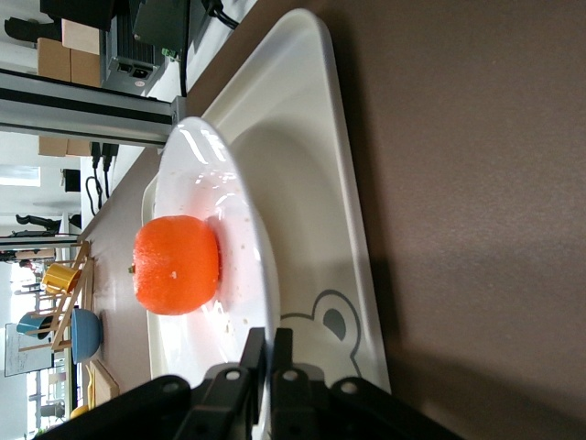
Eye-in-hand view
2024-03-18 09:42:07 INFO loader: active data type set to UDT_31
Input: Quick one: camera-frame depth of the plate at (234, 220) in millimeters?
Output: 221
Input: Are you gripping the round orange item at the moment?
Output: No, it is sitting on a white plate, away from your fingers.
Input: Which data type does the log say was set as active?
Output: UDT_31
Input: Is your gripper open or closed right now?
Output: Nearly closed
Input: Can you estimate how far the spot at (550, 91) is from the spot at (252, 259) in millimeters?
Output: 158
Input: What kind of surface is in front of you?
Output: A brown tabletop
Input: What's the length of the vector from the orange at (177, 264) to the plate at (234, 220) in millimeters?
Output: 48
